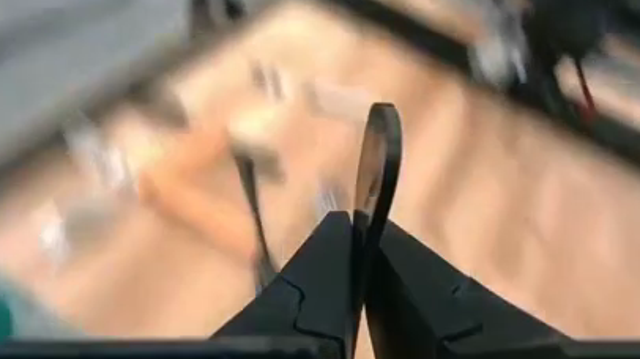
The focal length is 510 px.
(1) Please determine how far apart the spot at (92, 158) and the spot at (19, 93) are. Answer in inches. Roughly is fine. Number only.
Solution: 54
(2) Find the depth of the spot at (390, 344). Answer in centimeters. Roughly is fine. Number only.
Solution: 8
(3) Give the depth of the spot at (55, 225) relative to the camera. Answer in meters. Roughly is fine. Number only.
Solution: 0.42
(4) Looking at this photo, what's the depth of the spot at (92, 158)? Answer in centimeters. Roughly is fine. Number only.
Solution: 47
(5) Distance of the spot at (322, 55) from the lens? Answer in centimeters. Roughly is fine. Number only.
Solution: 66
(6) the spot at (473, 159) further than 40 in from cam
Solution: No.
